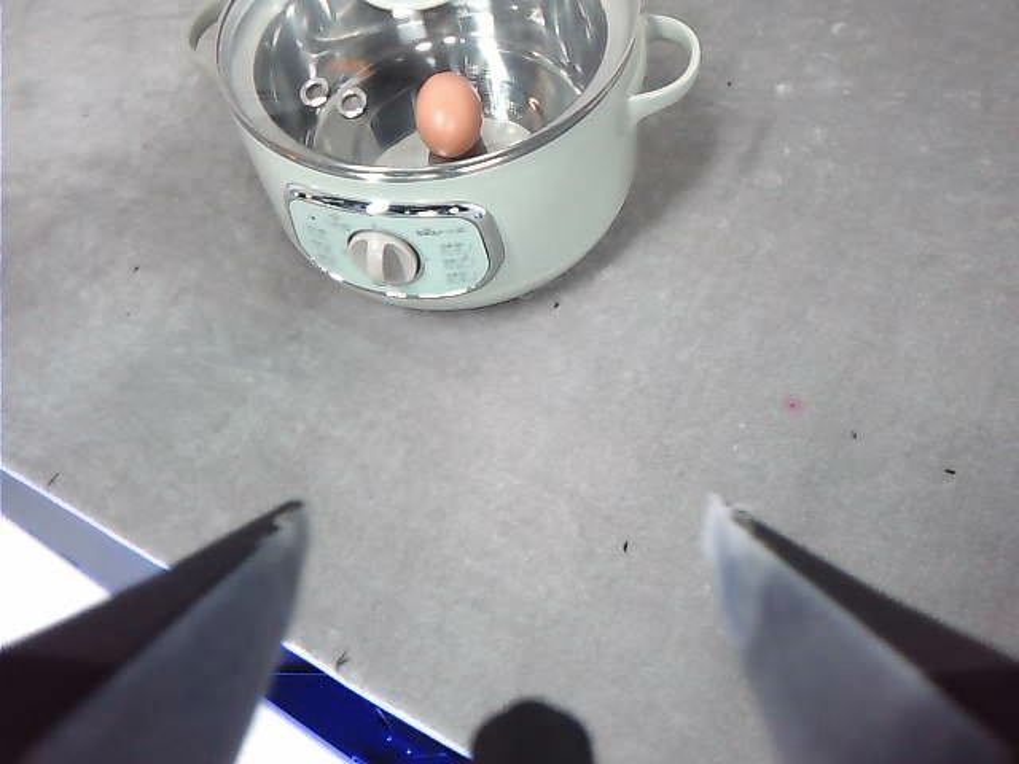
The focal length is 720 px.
The width across the knob near (384,255) works out to four centimetres.
Taking depth into account, the knob near (384,255) and the lid near (324,75) are sixteen centimetres apart.
A straight line from the pot near (408,226) to the egg near (448,110) would be eleven centimetres long.
For the lid near (324,75) versus the knob near (384,255), the deeper object is the lid.
The depth of the egg near (448,110) is forty-four centimetres.
